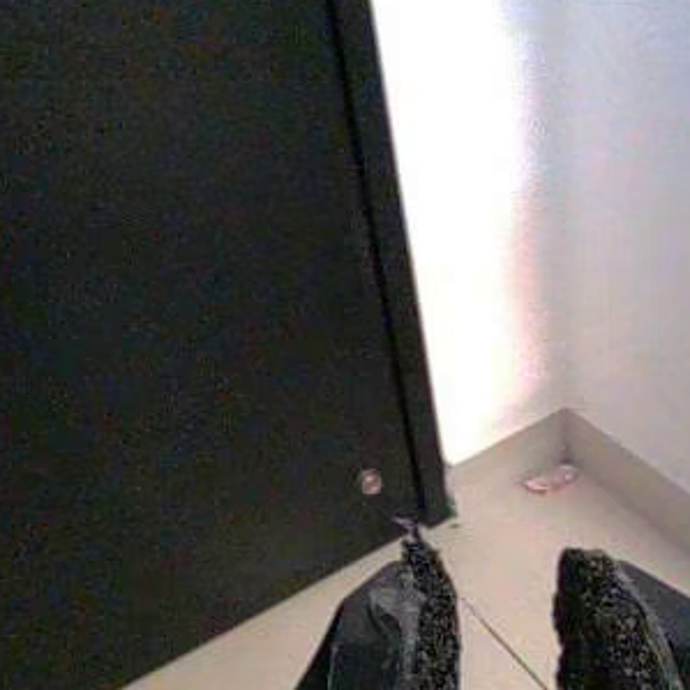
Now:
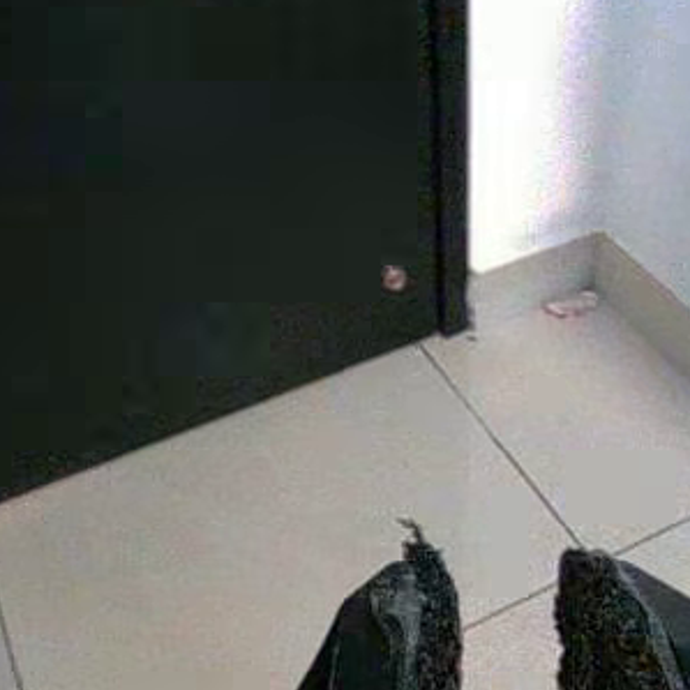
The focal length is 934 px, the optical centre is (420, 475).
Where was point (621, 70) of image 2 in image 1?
[562, 262]
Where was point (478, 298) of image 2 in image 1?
[457, 487]
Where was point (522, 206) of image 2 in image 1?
[488, 394]
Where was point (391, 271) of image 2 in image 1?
[365, 475]
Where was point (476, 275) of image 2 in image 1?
[452, 467]
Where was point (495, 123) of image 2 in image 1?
[447, 325]
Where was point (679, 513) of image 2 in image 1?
hidden
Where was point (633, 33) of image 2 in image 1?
[567, 229]
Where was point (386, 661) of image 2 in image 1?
on the gripper
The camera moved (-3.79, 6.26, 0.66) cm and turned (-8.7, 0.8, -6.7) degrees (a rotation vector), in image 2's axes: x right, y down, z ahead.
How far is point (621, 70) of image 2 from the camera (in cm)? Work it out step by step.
Match in image 1: (562, 262)
Lens distortion: small
With the camera's turn undone = (562, 262) rotated by (8.7, -0.8, 6.7) degrees = (588, 126)
Disparity in y = 126 - 70 = 56 px
Pixels from centre = 126 - 475 = -349 px
Depth = (focal length * move down - pixels from centre * move ahead) / disparity = (934 * 6.26 - (-349) * 0.66) / 56 = (5846.84 - (-230.34)) / 56 = 6077.18 / 56 = 108.5 cm
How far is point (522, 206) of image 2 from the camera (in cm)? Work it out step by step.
Match in image 1: (488, 394)
Lens distortion: small
With the camera's turn undone = (488, 394) rotated by (8.7, -0.8, 6.7) degrees = (494, 257)
Disparity in y = 257 - 206 = 51 px
Pixels from centre = 257 - 475 = -218 px
Depth = (focal length * move down - pixels from centre * move ahead) / disparity = (934 * 6.26 - (-218) * 0.66) / 51 = (5846.84 - (-143.88)) / 51 = 5990.72 / 51 = 117.5 cm
